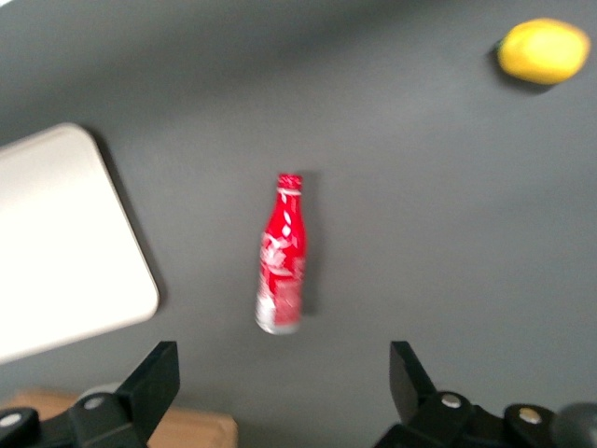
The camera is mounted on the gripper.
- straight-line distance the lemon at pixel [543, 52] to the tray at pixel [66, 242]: 59.5 centimeters.
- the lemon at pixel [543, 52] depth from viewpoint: 34.6 centimeters.
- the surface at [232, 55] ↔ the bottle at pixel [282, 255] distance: 23.7 centimeters.
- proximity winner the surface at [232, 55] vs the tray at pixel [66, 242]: The surface at [232, 55].
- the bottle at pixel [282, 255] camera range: 40.8 centimeters.
